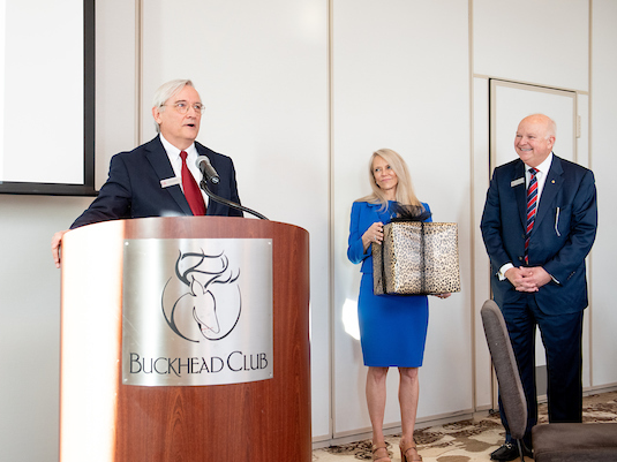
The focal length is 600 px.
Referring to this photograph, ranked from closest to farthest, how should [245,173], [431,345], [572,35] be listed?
[245,173]
[431,345]
[572,35]

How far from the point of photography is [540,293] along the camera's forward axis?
3.38m

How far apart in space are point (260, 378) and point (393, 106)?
9.72 feet

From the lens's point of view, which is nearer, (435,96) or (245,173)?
(245,173)

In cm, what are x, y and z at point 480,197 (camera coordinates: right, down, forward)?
(132, -26, 464)

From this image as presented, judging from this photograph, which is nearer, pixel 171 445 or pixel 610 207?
pixel 171 445

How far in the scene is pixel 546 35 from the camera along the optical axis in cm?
503

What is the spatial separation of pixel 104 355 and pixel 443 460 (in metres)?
2.50

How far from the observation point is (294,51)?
3854 mm

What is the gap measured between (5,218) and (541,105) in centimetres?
406

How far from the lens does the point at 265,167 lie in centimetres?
374

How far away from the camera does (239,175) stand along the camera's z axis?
3.66m

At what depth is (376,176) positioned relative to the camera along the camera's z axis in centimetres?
360

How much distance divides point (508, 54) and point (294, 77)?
77.3 inches

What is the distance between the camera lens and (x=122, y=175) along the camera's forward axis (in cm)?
233

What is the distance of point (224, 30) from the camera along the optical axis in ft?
11.9

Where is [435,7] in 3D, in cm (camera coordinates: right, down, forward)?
(93, -164, 442)

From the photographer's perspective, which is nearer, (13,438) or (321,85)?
(13,438)

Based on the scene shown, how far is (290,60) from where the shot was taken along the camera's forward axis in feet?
12.6

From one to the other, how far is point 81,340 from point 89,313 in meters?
0.08

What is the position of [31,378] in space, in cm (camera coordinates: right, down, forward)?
(-140, 74, 305)

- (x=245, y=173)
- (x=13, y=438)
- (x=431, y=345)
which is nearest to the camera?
(x=13, y=438)

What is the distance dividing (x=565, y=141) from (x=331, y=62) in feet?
7.67
